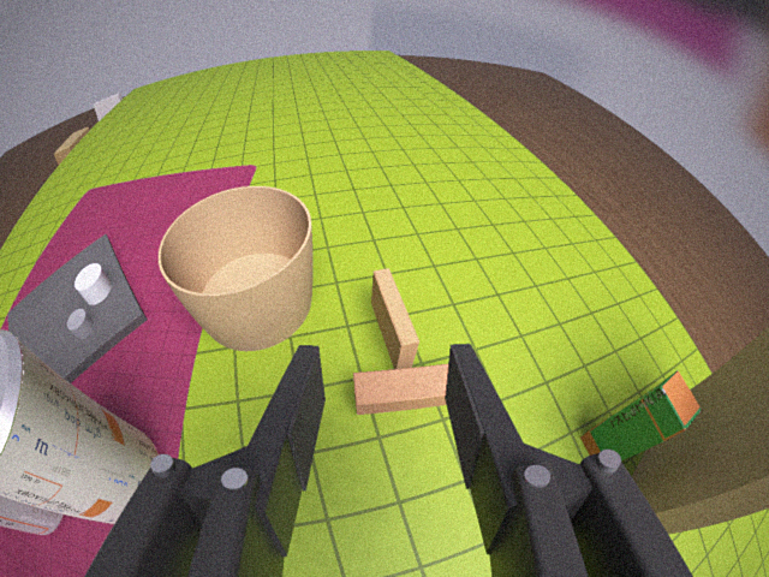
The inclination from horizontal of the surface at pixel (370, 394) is 0 deg.
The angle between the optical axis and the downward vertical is 40 deg.
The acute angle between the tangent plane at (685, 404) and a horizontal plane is 0 deg.
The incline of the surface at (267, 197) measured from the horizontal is 88 deg.
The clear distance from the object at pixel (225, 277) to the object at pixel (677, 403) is 7.9 inches.
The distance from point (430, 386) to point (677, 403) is 5.4 inches.
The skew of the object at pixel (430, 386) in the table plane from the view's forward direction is 78 deg.
